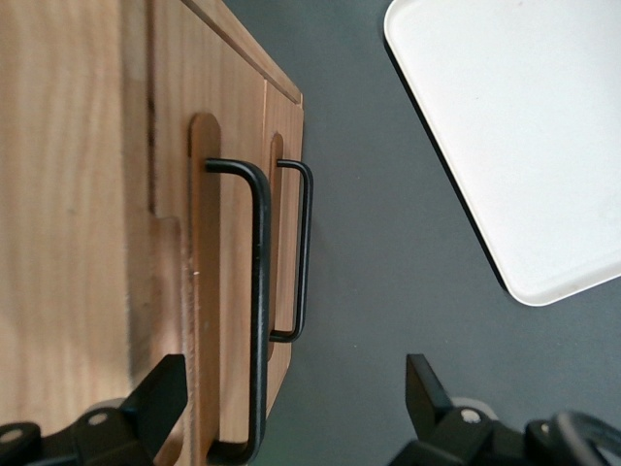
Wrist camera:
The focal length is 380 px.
> How far is the spot at pixel column 376, row 385 from me, looking through this camera?
A) 0.490m
B) 0.244m
A) 0.490m
> Tell me the distance from the viewpoint to the spot at pixel column 550, row 181.
A) 1.810m
B) 0.864m
C) 0.197m
D) 0.413m
D) 0.413m
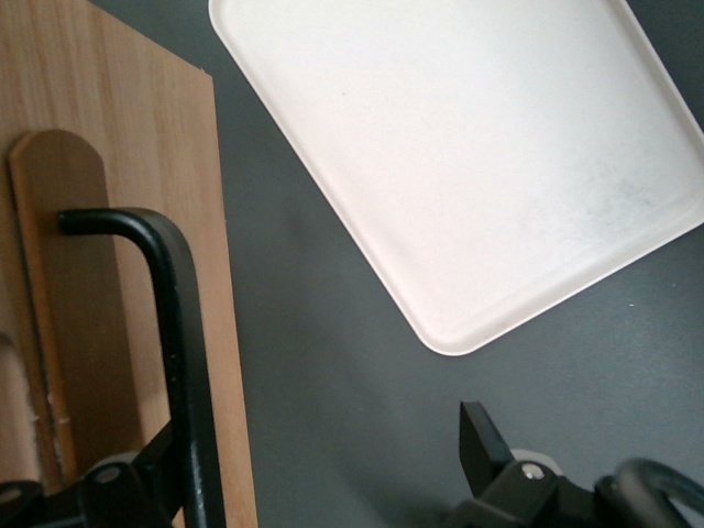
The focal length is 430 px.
> How far is the spot at pixel column 353, row 351 from me, looking through this camera?
A) 0.188m
B) 0.401m
B) 0.401m
> Tell me the distance from the viewpoint to the spot at pixel column 235, row 238.
A) 0.146m
B) 0.241m
C) 0.397m
D) 0.655m
C) 0.397m
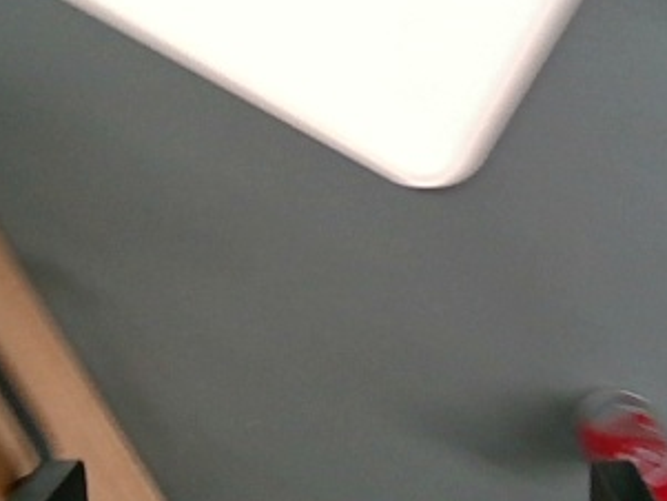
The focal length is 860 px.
> How far is the spot at pixel column 415, row 58 from me, looking through this camera?
A) 0.285m
B) 0.523m
C) 0.959m
B) 0.523m
> Tell me the distance from the viewpoint to the spot at pixel column 665, row 171.
A) 0.792m
B) 0.526m
C) 0.233m
D) 0.350m
B) 0.526m
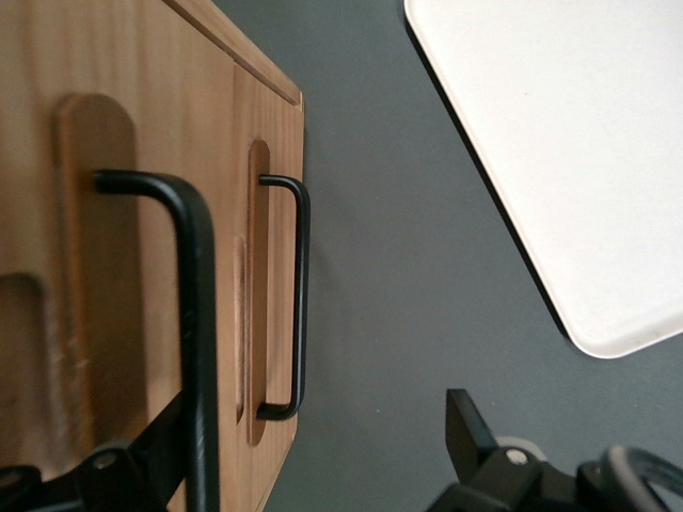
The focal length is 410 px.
> How far is the spot at pixel column 383, row 431 from me, looking through this camera?
A) 0.674m
B) 0.425m
B) 0.425m
> Tell me the distance from the viewpoint to the spot at pixel column 473, row 117.
A) 0.359m
B) 0.177m
A) 0.359m
